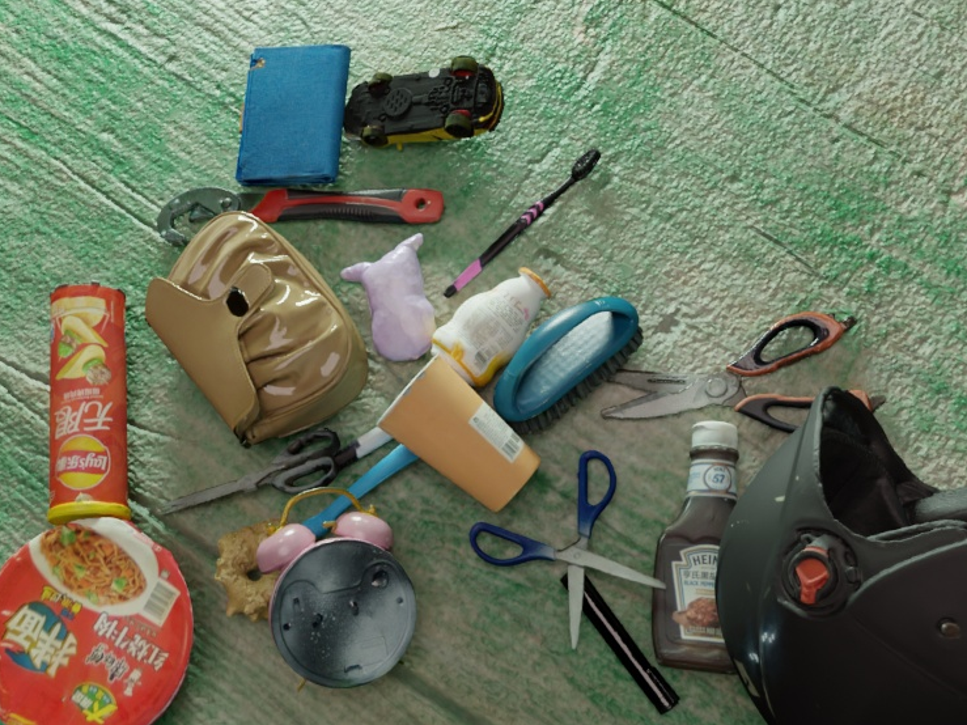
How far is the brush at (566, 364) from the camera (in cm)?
98.9
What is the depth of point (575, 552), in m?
0.959
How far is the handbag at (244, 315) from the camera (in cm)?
104.2
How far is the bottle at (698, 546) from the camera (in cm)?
94.3
